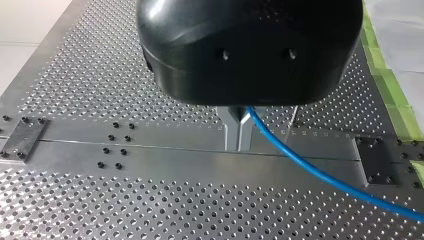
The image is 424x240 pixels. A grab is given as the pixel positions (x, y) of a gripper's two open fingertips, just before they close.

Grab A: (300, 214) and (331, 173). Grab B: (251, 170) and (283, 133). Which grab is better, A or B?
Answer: A

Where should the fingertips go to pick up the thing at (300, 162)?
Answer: [[312, 208], [328, 186]]

